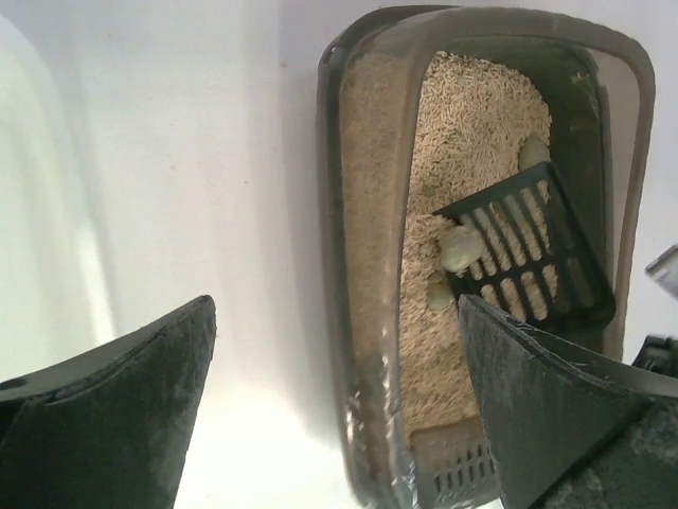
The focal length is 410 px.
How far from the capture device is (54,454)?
0.066 meters

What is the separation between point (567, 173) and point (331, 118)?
0.247 metres

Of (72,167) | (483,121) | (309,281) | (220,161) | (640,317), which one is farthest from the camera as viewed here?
(640,317)

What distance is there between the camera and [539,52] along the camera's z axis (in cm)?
31.8

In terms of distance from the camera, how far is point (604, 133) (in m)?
0.336

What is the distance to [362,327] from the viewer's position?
0.243m

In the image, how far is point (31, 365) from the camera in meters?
0.234

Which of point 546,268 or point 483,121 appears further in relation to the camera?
point 483,121

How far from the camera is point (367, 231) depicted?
23.1 cm

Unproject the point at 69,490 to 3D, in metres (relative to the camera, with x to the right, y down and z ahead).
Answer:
(-0.048, 0.041, 0.072)

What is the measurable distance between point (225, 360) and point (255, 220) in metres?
0.099

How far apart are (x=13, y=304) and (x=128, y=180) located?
9.3 centimetres

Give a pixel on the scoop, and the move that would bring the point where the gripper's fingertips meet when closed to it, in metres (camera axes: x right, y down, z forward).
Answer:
(527, 255), offset (0.134, -0.019, 0.143)

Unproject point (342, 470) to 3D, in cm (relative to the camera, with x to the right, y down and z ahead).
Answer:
(0.0, 17.3, 33.1)

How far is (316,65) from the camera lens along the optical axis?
29.5 cm

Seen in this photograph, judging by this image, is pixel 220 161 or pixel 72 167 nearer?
pixel 72 167

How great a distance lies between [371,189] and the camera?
0.740 feet

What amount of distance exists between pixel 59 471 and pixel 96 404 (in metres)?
0.012
